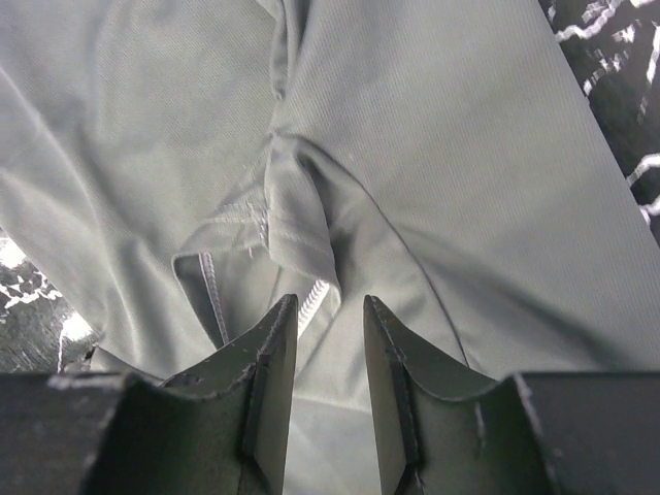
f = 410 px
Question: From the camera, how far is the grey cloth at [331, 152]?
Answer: 18.8cm

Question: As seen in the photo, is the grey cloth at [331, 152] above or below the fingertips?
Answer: above

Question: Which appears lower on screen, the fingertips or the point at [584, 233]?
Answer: the fingertips

